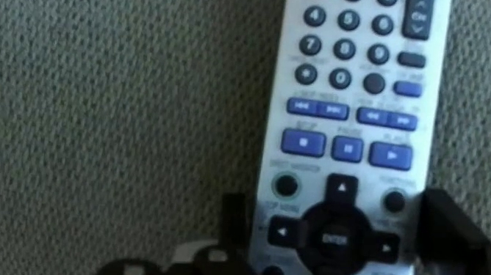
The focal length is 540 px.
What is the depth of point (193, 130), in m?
0.19
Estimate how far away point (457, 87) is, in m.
0.18
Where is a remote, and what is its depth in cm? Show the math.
Location: (356, 99)
Opposite edges: (272, 92), (435, 115)
Apparent size = √((435 - 272)² + (115 - 92)²) = 165 px
True size ≈ 5.0 cm
Depth = focal length × true size / apparent size = 540 × 5.0 / 165 = 16.4 cm
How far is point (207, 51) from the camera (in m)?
0.19
